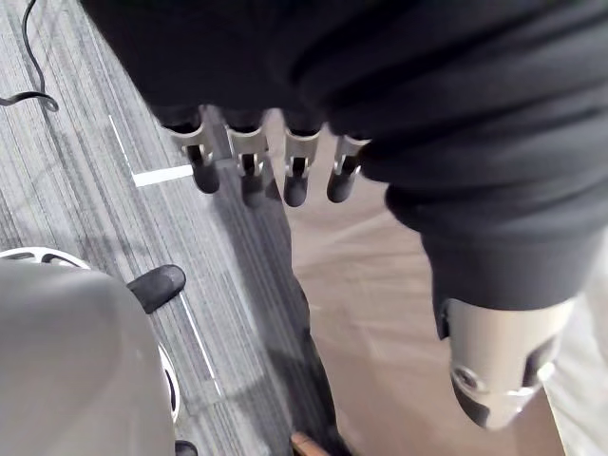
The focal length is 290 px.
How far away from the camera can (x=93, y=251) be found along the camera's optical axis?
539 millimetres

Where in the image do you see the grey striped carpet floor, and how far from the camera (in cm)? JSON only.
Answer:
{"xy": [105, 228], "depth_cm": 55.2}

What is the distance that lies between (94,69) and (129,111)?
98mm

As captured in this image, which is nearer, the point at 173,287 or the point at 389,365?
the point at 389,365

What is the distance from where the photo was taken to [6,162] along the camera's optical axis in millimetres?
500

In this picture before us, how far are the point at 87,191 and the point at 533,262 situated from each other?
685 millimetres

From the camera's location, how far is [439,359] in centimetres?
38.0

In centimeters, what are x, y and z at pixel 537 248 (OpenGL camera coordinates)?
(4.4, -0.2, -5.6)

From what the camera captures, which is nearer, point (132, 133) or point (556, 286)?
point (556, 286)

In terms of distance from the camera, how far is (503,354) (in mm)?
71

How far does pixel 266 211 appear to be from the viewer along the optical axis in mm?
689

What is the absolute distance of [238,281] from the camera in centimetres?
64.5

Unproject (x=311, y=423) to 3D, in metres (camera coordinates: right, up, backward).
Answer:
(-0.002, -0.433, -0.669)

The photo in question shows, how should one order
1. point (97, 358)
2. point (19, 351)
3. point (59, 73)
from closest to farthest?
point (19, 351) < point (97, 358) < point (59, 73)

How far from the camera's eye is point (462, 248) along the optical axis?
63mm

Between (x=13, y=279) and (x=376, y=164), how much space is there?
0.761 feet

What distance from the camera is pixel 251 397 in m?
0.630

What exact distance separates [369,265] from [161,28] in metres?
0.406
